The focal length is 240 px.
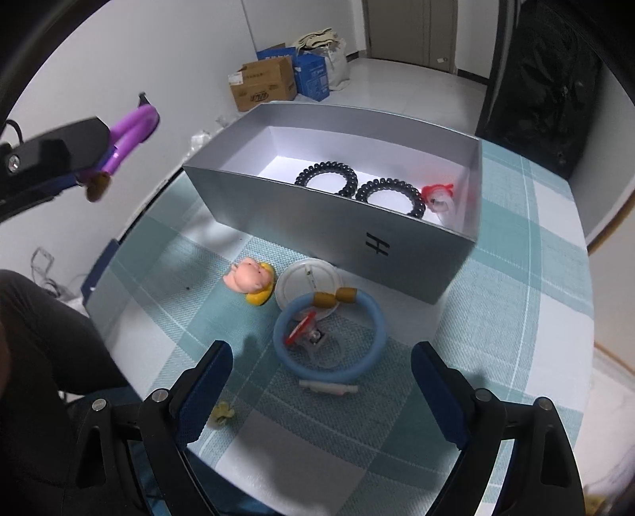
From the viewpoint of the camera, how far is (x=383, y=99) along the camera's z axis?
1111mm

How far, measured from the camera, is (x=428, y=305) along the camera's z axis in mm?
137

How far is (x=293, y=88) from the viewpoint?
908 millimetres

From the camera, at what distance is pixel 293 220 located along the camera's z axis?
0.436 ft

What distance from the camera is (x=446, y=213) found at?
159 mm

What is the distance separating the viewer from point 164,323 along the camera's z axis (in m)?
0.151

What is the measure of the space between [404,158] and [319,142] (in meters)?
0.074

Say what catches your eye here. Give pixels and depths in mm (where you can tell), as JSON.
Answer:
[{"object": "blue bangle", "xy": [329, 335]}, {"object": "grey box", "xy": [397, 234], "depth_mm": 103}]

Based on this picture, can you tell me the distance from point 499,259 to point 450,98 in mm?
1651

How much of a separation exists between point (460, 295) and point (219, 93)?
1.258 meters

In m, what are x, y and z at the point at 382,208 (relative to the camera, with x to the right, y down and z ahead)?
(0.024, -0.027, 0.095)

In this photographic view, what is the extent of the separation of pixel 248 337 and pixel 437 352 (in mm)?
112

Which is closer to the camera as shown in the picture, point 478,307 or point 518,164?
point 478,307

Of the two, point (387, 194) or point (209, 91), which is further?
point (209, 91)

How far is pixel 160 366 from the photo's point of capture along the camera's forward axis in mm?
135

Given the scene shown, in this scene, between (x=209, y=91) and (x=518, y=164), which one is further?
(x=209, y=91)

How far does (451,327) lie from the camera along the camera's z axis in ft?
0.420

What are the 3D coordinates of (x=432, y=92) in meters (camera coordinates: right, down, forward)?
(0.729, -1.218, 1.165)
